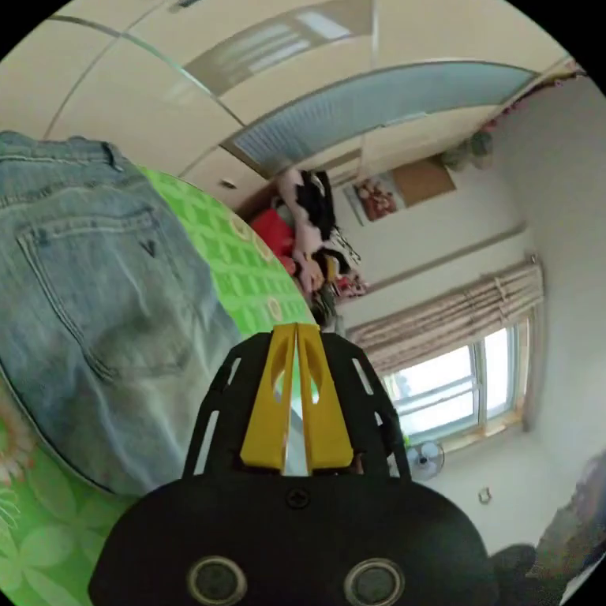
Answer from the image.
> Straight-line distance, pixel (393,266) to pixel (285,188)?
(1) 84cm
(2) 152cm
2
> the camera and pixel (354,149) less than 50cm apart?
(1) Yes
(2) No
2
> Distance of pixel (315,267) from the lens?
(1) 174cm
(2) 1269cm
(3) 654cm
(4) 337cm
1
